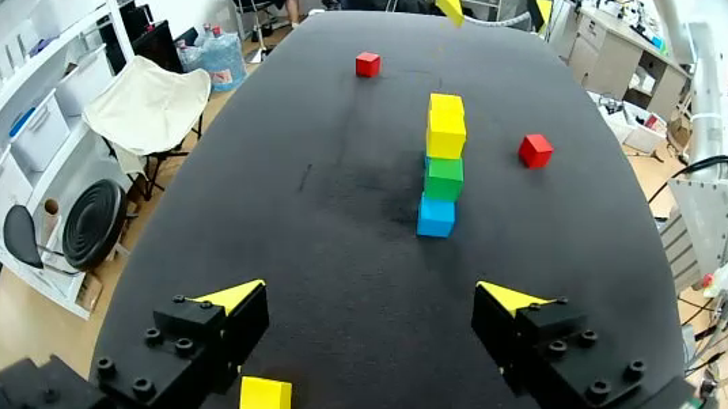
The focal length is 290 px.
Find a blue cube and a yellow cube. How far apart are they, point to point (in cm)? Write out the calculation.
Blue cube: pixel (435, 212), depth ≈ 24.8 cm
Yellow cube: pixel (447, 133), depth ≈ 23.1 cm
Offset across the image ≈ 6.8 cm
Depth offset = 24.8 - 23.1 = 1.7 cm
Straight-line distance = √(offset across the image² + depth offset²) = √(6.8² + 1.7²) = 7.0 cm
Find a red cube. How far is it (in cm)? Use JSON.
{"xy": [535, 151], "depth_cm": 30.1}
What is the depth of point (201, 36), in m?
1.741
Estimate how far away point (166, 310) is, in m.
0.061
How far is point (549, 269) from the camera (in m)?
0.235
